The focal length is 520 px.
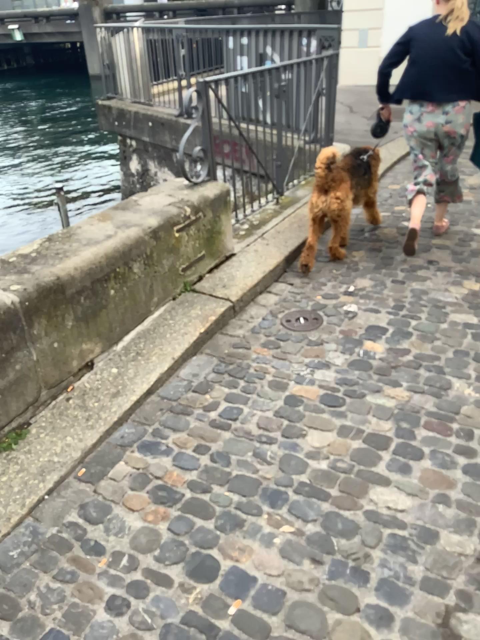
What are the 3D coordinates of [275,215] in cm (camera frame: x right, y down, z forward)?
(28, -76, 405)

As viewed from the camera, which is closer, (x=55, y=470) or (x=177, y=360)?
(x=55, y=470)

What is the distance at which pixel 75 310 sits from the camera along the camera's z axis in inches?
90.5

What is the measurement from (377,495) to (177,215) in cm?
180

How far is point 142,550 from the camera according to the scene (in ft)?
5.49

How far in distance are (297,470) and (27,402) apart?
1139mm

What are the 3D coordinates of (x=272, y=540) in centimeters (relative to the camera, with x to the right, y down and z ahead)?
(11, 72, 166)

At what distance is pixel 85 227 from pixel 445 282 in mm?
2033

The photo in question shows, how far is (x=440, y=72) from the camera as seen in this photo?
9.65 feet

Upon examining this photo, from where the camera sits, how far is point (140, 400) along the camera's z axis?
2.32 m

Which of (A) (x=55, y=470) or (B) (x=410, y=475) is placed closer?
(B) (x=410, y=475)

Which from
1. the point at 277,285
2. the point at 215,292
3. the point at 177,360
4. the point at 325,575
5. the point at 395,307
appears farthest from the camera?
the point at 277,285

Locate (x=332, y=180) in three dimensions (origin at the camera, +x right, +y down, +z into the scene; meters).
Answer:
(0.55, -0.79, 3.09)

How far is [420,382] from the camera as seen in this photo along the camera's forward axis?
7.43ft

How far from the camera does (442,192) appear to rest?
136 inches

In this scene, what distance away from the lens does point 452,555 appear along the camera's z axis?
1550 millimetres

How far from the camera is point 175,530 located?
1729 millimetres

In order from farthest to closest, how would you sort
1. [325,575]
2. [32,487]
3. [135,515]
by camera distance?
[32,487] > [135,515] > [325,575]

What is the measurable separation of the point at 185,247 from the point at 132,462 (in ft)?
4.56

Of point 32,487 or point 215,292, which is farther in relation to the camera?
point 215,292

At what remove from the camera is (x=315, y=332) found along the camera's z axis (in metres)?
2.71

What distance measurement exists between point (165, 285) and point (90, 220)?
533 mm

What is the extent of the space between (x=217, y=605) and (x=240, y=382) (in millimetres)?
1046
